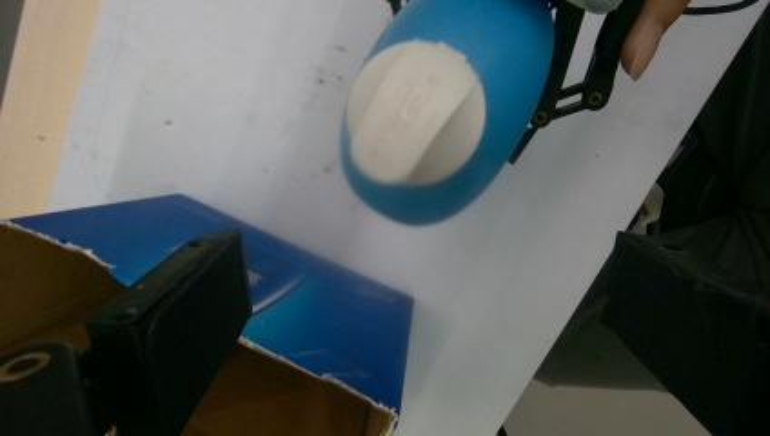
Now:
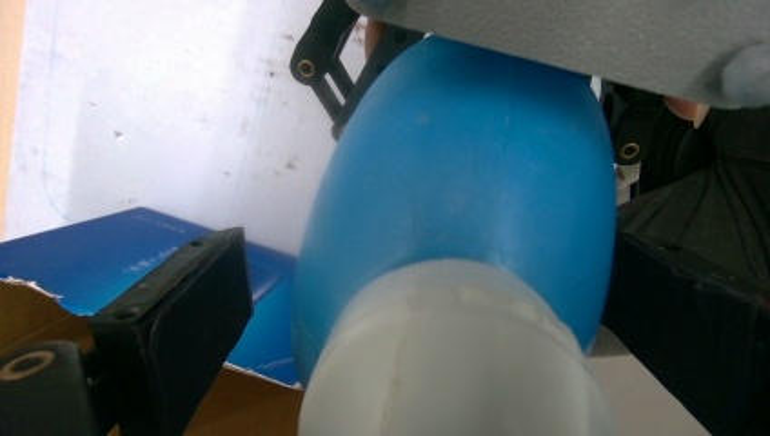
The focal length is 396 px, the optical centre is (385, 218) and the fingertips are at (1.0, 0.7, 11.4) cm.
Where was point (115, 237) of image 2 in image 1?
[156, 219]
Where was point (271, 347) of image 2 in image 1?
[302, 338]
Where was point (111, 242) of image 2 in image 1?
[154, 223]
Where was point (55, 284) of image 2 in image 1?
[109, 254]
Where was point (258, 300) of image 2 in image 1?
[289, 293]
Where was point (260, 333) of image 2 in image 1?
[289, 323]
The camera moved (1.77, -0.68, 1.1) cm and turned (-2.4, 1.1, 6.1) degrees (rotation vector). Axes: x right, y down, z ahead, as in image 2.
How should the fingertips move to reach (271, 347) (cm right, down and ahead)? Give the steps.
Same point in image 1: (302, 338)
Lens distortion: small
Without the rotation = (302, 338) rotated by (2.4, -1.1, -6.1) degrees = (307, 329)
Shift in x = 307 - 271 = 36 px
Pixels from centre = 307 - 385 = -78 px
Depth = (focal length · move right - pixels from centre · move ahead) / shift = (396 · 1.77 - (-78) · 1.1) / 36 = (700.92 - (-85.8)) / 36 = 786.72 / 36 = 21.9 cm
Right of the camera = (x - centre x) · depth / focal length = (271 - 385) · 21.9 / 396 = -6.3 cm
Down from the camera = (y - centre y) · depth / focal length = (347 - 218) · 21.9 / 396 = 7.1 cm
From the fingertips = (right, down, depth) - fingertips = (-6.3, 7.1, 21.9) - (1.0, 0.7, 11.4) = (-7.3, 6.4, 10.5) cm
Would the fingertips close on that exact spot? no
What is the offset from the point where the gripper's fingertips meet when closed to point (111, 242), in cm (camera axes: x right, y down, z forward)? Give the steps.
Same point in image 1: (154, 223)
Lens distortion: small
Without the rotation = (154, 223) rotated by (2.4, -1.1, -6.1) degrees = (145, 232)
Shift in x = 145 - 111 = 34 px
Pixels from centre = 145 - 385 = -240 px
Depth = (focal length · move right - pixels from centre · move ahead) / shift = (396 · 1.77 - (-240) · 1.1) / 34 = (700.92 - (-264)) / 34 = 964.92 / 34 = 28.4 cm
Right of the camera ≈ -19.9 cm
Down from the camera ≈ 1.7 cm
From the fingertips = (right, down, depth) - fingertips = (-19.9, 1.7, 28.4) - (1.0, 0.7, 11.4) = (-20.9, 1.0, 17.0) cm
Would the fingertips close on that exact spot? no
